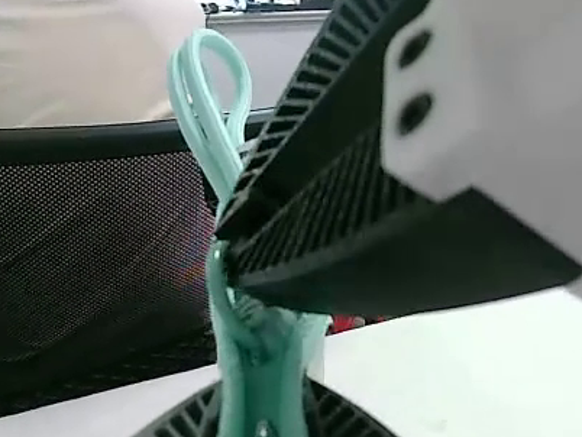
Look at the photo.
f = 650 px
d(the point at (248, 181), the point at (29, 332)) (cm) ... 61.5
the point at (248, 181) observed depth (cm) ... 15.0
range to the point at (542, 436) (cm) ... 40.8
line length the point at (555, 334) to the point at (371, 394) (cm) ... 15.9
